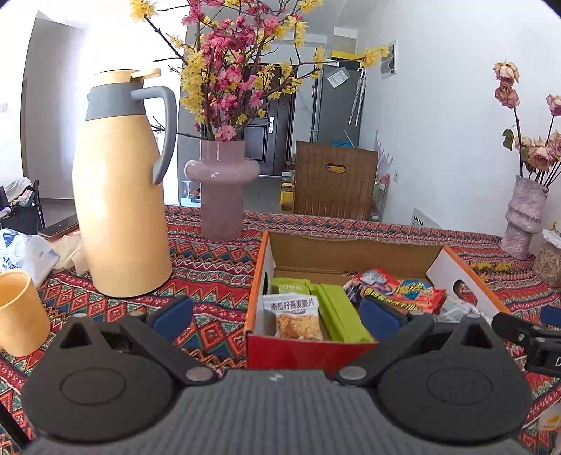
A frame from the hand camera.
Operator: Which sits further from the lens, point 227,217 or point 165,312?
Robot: point 227,217
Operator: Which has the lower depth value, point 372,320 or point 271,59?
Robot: point 372,320
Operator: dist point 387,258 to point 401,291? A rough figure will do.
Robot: 11 centimetres
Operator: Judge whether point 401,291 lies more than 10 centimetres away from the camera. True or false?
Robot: true
